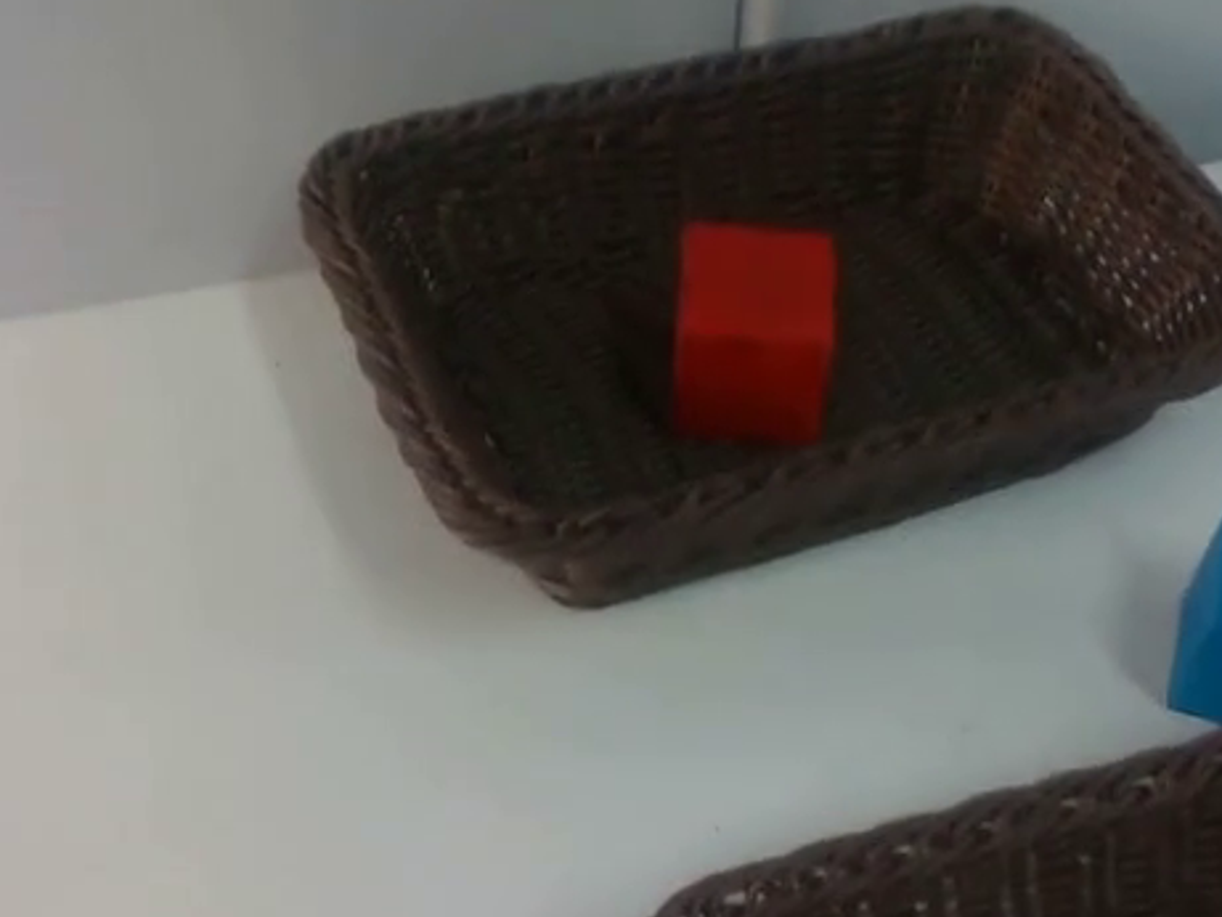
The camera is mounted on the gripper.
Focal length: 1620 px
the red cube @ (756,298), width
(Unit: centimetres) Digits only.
4.8
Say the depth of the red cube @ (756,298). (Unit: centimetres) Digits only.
50.8
